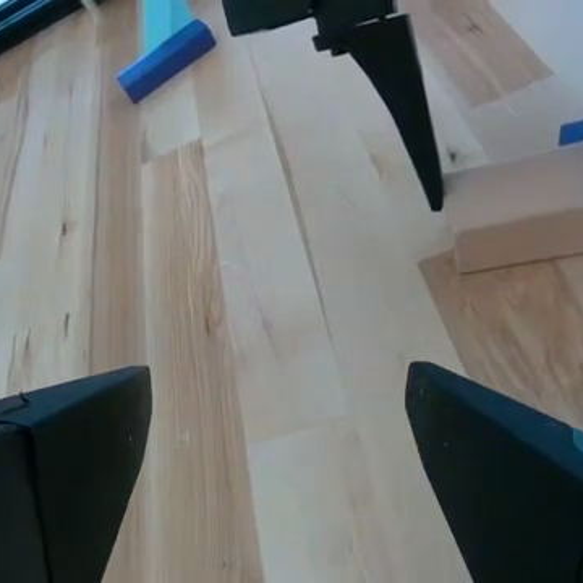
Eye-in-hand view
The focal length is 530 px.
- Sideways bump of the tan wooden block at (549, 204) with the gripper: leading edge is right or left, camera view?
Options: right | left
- right
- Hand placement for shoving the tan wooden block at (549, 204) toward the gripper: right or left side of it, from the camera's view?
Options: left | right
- right
